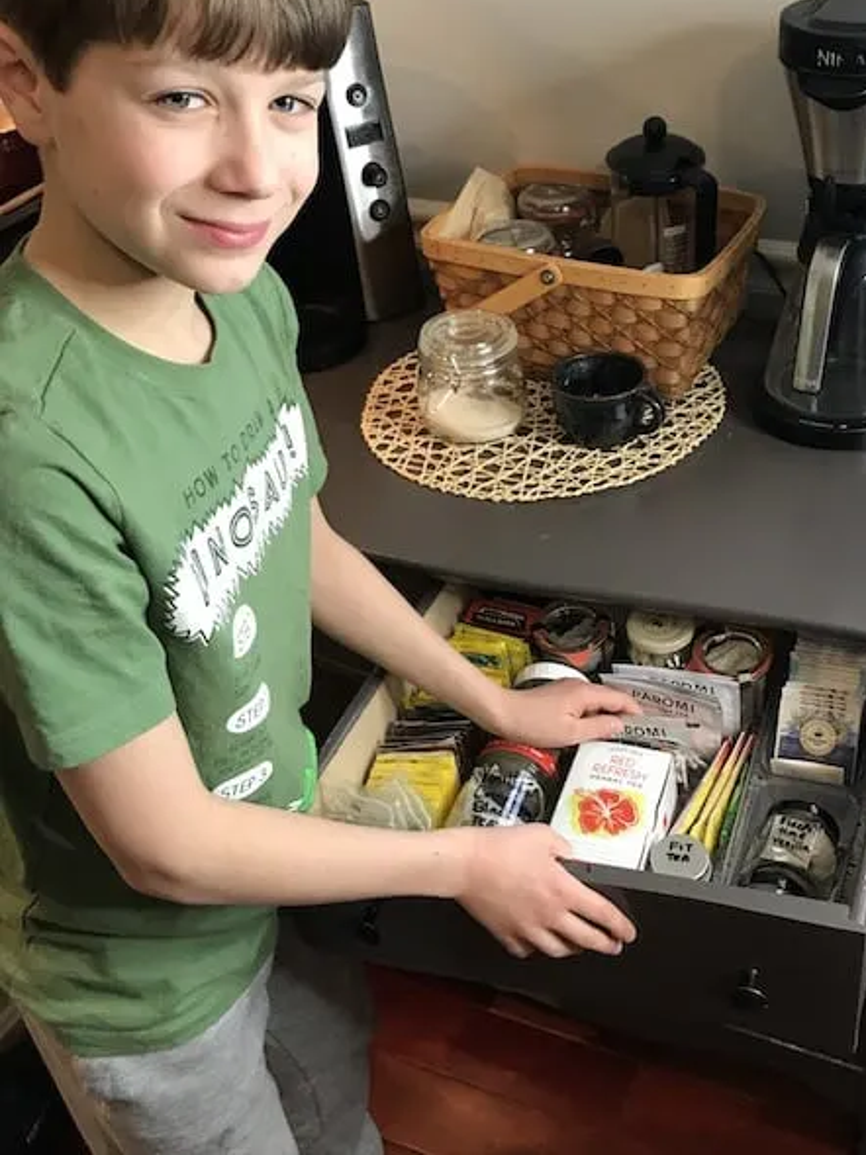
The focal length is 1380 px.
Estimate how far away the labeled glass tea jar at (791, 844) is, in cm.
105.0
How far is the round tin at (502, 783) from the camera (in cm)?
107.3
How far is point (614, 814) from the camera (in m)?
1.05
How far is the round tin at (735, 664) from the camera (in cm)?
115.5
